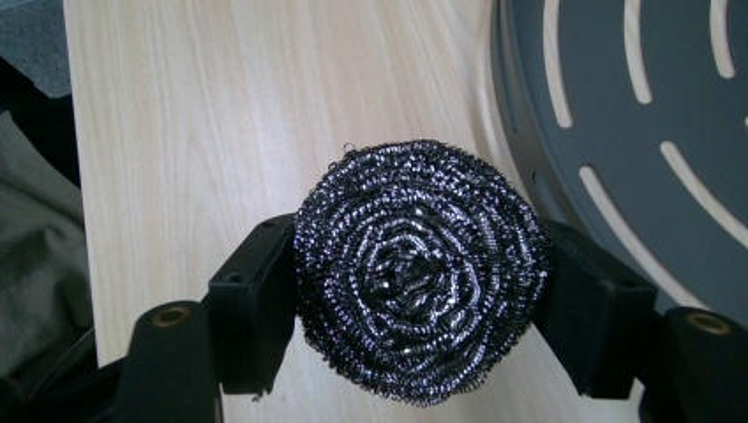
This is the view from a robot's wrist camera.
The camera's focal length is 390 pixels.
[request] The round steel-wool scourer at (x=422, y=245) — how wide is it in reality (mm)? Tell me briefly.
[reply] The round steel-wool scourer at (x=422, y=245) measures 47 millimeters across.
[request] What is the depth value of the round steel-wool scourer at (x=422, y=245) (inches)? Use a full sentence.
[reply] From where the picture was taken, the round steel-wool scourer at (x=422, y=245) is about 2.6 inches away.
